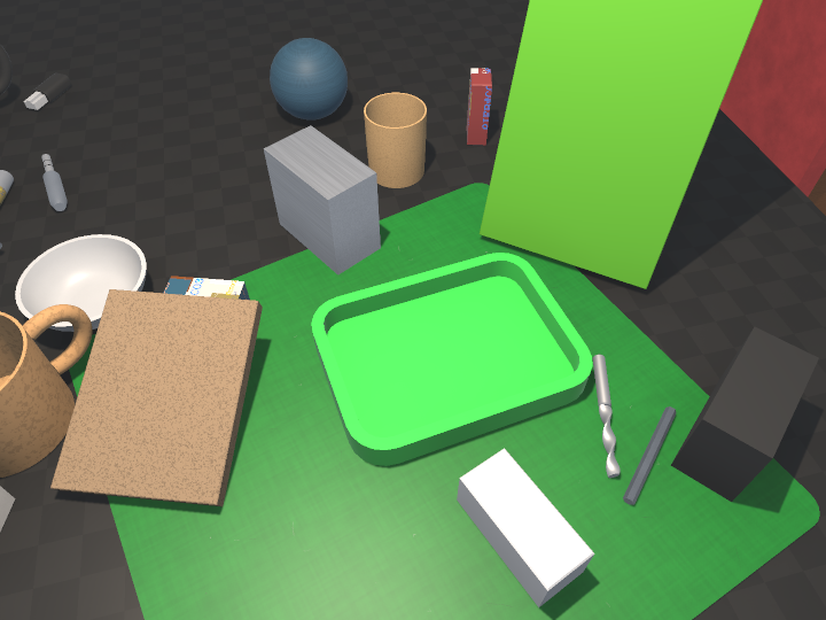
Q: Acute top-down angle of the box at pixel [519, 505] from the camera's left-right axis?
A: 55 degrees
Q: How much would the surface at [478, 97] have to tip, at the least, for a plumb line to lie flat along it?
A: 0 degrees
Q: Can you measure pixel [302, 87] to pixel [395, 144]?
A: 4.2 inches
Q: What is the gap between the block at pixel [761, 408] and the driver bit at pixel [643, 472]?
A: 0.3 inches
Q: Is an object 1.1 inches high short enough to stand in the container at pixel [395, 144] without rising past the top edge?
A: Yes
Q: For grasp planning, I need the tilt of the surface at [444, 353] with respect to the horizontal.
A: 0 degrees
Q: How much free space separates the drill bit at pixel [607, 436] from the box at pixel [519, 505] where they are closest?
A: 1.9 inches
